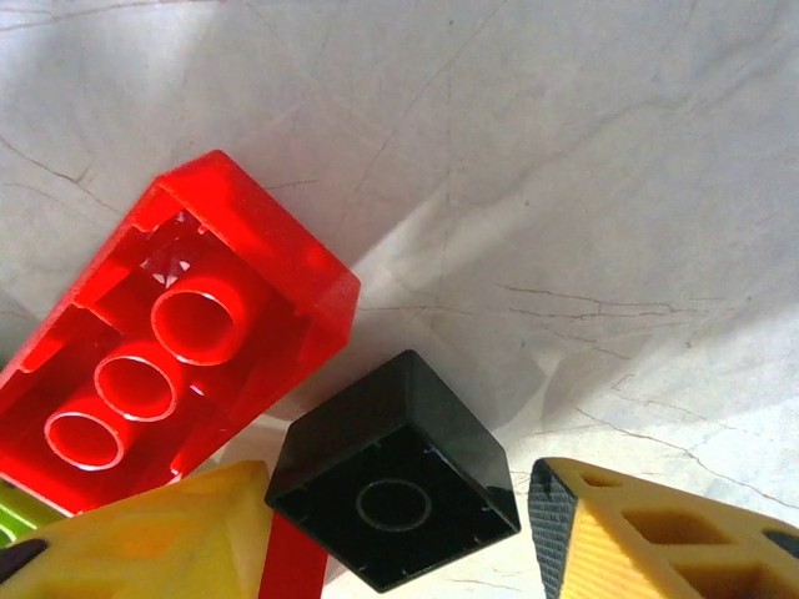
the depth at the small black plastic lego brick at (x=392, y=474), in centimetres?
8.0 centimetres
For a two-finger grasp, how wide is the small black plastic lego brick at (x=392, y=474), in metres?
0.037 metres
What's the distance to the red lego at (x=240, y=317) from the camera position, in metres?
0.069 metres
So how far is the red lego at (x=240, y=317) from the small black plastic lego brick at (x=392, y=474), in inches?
1.4 inches
